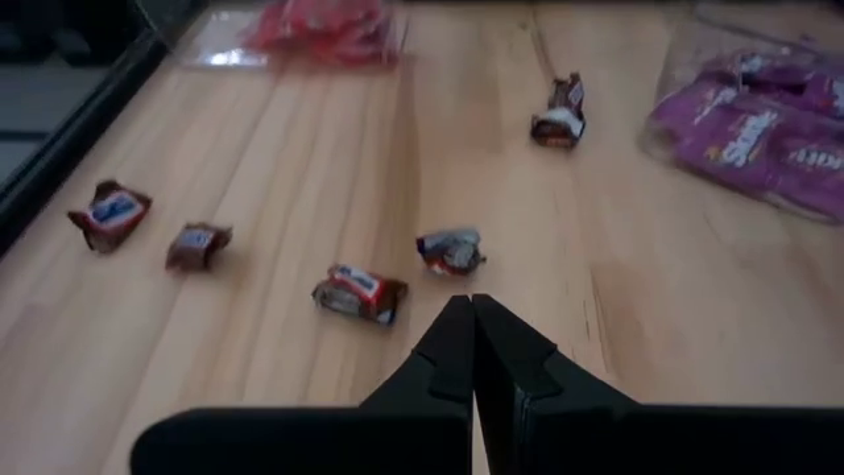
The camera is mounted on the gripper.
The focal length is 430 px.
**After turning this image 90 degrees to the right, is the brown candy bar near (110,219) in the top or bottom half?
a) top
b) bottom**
a

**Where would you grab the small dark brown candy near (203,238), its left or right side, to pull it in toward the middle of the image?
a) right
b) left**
a

